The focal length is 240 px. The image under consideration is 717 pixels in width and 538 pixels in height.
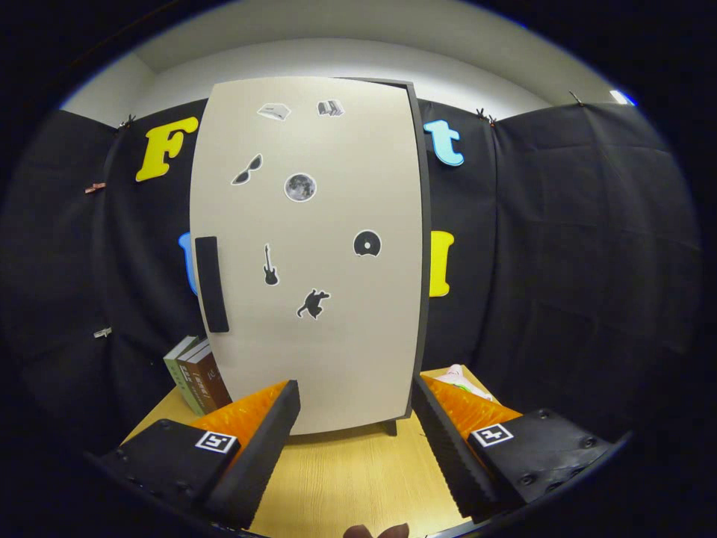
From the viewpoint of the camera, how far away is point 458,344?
3.538 ft

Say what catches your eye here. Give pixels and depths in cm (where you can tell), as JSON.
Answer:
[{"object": "pale wood-grain table", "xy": [346, 478]}, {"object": "slim black vertical handle", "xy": [211, 284], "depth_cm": 26.9}, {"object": "cabinet", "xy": [308, 253]}]

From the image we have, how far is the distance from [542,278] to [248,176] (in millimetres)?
1114

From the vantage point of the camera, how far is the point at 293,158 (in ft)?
0.916

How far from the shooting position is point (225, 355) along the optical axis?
29.3cm

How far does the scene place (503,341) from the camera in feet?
3.380

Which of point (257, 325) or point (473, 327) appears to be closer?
point (257, 325)

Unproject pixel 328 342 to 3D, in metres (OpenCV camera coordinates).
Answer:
(-0.042, 0.121, 0.335)

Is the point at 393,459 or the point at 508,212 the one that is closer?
the point at 393,459

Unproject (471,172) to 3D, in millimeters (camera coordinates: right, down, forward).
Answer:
(513, -506, 947)

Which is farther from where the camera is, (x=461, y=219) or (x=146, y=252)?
(x=461, y=219)

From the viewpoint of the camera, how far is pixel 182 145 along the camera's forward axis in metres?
0.656

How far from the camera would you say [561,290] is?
750mm

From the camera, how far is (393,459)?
1.338ft

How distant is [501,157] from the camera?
0.929m

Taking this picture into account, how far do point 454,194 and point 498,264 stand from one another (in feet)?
1.373

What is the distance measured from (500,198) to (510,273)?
0.409 metres

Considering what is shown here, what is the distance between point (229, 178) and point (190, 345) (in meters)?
0.557
